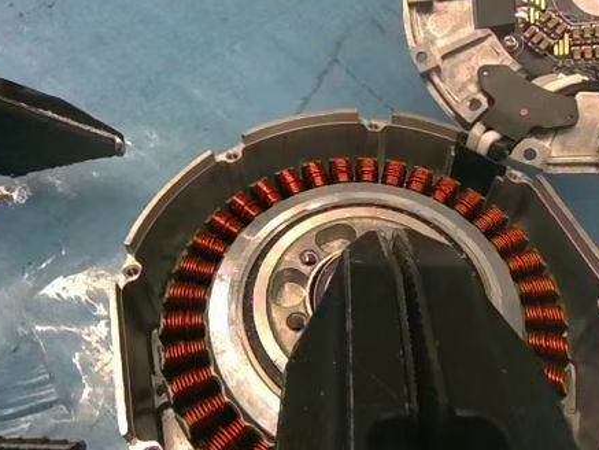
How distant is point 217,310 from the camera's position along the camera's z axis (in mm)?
112

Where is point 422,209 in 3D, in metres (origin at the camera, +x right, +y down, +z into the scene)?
(0.028, -0.004, 0.122)

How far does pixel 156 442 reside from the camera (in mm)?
96

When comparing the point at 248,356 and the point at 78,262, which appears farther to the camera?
the point at 78,262

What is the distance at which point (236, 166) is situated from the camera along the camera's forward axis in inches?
5.02

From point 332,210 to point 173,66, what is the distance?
111mm

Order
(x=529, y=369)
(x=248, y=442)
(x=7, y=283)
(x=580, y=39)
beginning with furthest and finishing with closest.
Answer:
(x=7, y=283), (x=580, y=39), (x=248, y=442), (x=529, y=369)

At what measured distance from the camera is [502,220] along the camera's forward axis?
122mm

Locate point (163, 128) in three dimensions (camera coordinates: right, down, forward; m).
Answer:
(-0.046, -0.033, 0.184)

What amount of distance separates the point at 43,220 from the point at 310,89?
97mm

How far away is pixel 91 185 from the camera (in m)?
0.171

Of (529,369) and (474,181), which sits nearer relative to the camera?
(529,369)

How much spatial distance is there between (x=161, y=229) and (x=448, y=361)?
0.073m

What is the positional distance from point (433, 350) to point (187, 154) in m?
0.131

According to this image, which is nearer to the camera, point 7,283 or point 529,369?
point 529,369

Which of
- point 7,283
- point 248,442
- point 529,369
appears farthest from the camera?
point 7,283

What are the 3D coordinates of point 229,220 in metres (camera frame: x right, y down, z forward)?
(-0.016, -0.001, 0.124)

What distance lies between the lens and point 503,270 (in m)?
0.114

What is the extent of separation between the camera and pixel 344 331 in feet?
0.230

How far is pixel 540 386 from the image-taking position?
64 millimetres

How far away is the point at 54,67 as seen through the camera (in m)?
0.200

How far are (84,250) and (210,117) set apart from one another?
6.1 centimetres
